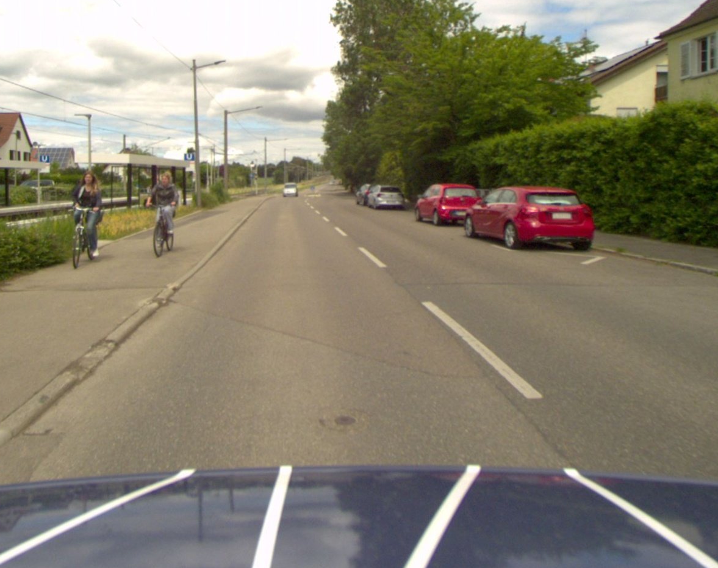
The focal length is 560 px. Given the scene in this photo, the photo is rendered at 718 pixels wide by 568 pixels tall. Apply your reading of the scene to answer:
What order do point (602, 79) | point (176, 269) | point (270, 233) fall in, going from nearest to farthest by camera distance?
1. point (176, 269)
2. point (270, 233)
3. point (602, 79)

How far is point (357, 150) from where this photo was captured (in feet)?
216

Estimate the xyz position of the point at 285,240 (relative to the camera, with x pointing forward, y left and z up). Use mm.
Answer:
(15970, 2225, 1303)

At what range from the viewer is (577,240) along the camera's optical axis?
12577 millimetres

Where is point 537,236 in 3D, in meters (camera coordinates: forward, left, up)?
(12.47, -3.68, 1.10)

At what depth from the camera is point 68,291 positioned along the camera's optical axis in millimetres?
8290

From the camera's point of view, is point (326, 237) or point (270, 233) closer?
point (326, 237)

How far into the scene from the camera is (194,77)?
97.6ft

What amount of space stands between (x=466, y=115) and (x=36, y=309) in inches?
993

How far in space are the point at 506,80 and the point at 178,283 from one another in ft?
70.0

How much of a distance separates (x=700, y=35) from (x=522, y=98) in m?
6.77

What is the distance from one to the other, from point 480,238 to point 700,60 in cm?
1508

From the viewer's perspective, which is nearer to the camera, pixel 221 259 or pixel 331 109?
pixel 221 259

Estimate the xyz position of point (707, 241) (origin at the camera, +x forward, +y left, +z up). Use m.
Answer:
(12.99, -7.29, 1.04)

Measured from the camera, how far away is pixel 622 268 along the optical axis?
1160 cm

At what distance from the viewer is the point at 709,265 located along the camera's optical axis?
1143cm

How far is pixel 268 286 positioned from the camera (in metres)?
9.02

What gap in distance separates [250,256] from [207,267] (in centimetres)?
174

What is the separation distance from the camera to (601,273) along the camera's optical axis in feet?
35.2

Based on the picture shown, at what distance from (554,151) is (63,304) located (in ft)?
54.3

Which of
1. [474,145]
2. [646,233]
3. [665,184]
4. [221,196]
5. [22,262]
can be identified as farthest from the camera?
[221,196]

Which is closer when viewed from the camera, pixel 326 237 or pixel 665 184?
pixel 665 184

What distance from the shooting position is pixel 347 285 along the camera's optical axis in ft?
30.0
